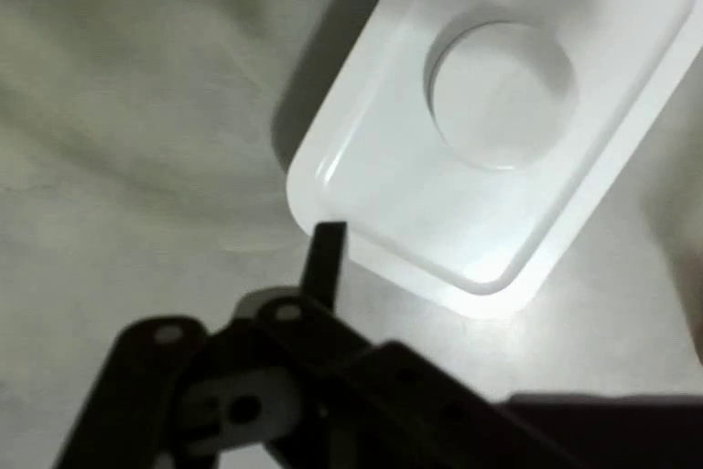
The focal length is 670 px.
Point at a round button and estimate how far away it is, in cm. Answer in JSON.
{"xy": [504, 80], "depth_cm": 27.4}
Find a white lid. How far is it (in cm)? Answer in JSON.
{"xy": [545, 16], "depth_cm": 26.8}
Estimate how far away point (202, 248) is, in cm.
28.6
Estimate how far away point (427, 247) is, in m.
0.291
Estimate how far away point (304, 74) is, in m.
0.270
